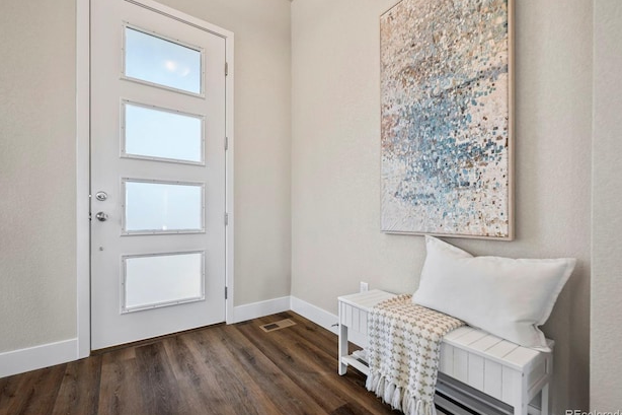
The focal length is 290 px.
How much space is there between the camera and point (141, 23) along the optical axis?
212 cm

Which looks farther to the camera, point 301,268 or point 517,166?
point 301,268

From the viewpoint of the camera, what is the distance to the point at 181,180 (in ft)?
7.42

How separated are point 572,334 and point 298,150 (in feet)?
7.32

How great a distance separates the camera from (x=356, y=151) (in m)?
2.14

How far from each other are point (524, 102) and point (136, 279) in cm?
254

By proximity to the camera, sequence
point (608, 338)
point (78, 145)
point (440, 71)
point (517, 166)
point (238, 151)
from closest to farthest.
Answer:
1. point (608, 338)
2. point (517, 166)
3. point (440, 71)
4. point (78, 145)
5. point (238, 151)

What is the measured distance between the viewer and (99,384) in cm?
161

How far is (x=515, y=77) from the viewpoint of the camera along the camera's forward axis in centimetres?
132

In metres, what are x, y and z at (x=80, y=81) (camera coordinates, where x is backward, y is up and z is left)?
(-1.89, 0.82, 1.50)

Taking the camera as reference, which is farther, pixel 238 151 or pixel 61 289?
pixel 238 151

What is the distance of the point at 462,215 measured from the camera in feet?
4.85

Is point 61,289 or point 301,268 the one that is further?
point 301,268

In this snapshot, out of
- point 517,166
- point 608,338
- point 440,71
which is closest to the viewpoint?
point 608,338

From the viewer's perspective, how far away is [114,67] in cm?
201

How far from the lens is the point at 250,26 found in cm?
264

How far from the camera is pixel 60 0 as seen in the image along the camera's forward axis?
6.00 feet

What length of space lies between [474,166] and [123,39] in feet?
7.93

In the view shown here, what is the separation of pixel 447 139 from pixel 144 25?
225cm

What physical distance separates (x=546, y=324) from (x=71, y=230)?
2.63 m

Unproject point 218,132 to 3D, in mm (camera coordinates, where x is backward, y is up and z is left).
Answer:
(-2443, 628, 777)

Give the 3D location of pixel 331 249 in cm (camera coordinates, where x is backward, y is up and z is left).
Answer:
(-237, -34, -17)
